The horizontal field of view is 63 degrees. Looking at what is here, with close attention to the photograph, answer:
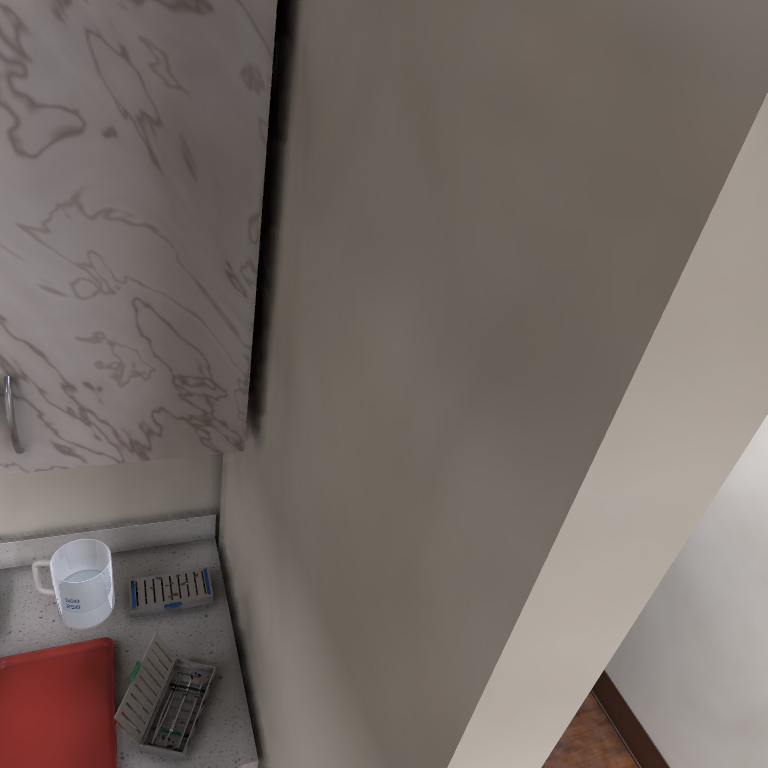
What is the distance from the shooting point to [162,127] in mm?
797

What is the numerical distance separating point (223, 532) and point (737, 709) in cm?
167.7

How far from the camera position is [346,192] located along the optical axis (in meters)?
0.654

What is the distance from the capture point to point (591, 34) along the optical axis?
0.315 metres

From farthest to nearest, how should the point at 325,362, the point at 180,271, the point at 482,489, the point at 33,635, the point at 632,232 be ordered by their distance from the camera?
the point at 33,635
the point at 180,271
the point at 325,362
the point at 482,489
the point at 632,232

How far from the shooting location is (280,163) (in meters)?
0.896

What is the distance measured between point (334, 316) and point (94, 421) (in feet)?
1.708

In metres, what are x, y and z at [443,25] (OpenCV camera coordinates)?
(0.043, -0.257, 0.450)

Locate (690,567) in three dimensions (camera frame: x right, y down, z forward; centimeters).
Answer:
(102.2, 61.2, 209.6)

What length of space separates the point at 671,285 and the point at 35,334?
2.869ft

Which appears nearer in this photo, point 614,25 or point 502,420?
point 614,25

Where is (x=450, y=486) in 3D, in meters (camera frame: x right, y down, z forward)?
(0.051, 0.078, 0.480)

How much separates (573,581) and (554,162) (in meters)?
0.256

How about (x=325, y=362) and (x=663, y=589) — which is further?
(x=663, y=589)

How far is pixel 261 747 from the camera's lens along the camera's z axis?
51.76 inches

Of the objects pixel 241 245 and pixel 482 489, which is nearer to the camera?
pixel 482 489

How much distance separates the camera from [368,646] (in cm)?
67.1

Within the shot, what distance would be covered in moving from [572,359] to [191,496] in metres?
1.459

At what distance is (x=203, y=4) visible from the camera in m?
0.738

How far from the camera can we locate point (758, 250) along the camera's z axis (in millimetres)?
282

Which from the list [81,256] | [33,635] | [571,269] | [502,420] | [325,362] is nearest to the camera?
[571,269]

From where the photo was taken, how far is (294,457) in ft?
3.013

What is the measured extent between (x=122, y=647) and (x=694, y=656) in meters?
1.794
